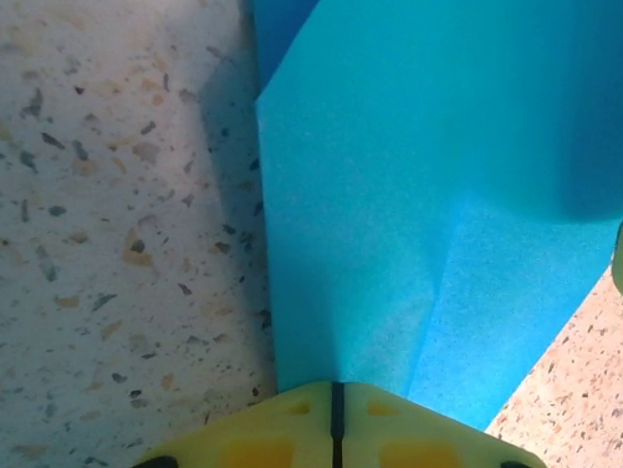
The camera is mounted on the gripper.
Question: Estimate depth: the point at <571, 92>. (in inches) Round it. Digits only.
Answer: 4

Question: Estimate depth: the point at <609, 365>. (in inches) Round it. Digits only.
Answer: 6

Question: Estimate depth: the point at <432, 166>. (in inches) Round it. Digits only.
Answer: 3

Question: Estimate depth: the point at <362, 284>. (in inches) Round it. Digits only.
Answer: 3

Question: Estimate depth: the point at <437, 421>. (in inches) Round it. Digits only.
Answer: 3

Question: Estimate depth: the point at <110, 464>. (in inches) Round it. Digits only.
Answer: 3

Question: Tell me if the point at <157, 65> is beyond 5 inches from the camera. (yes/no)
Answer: No.

